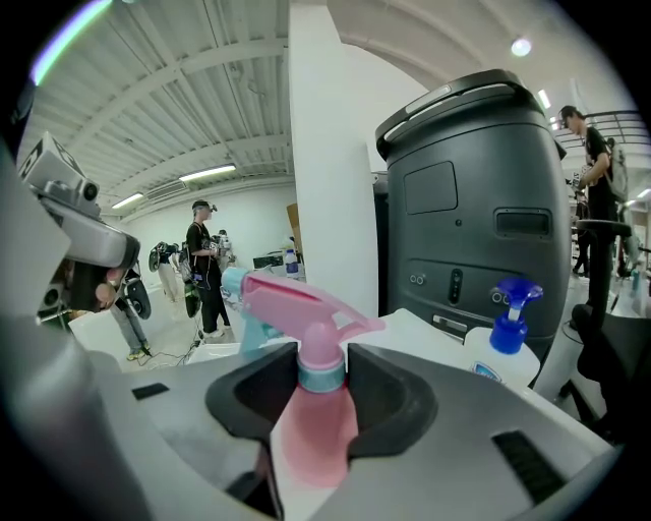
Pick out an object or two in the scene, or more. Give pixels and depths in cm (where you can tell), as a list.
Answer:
- dark grey cabinet (477, 193)
- pink spray bottle (317, 407): 9.0 cm

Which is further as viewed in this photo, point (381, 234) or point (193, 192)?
point (193, 192)

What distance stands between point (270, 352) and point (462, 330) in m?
0.445

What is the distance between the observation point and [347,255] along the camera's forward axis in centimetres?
48.0

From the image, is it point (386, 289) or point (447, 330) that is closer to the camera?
point (447, 330)

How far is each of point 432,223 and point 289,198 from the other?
363.3cm

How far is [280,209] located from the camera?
3.457 m

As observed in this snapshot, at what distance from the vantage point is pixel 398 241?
18.44 inches

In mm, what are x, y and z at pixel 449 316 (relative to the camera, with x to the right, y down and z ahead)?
(321, 138, 327)

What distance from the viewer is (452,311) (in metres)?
0.320

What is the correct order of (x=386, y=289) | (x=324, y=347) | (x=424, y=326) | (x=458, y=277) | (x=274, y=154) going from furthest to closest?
(x=274, y=154)
(x=386, y=289)
(x=458, y=277)
(x=424, y=326)
(x=324, y=347)

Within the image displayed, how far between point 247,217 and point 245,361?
3.928 metres

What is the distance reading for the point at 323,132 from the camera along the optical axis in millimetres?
398

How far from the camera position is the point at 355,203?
0.459 m

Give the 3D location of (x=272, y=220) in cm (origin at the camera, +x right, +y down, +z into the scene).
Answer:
(-128.2, -104.4, 345.6)

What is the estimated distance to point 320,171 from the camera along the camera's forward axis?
41.9 cm

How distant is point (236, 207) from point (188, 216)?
134.3 cm

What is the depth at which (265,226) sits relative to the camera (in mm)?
3447
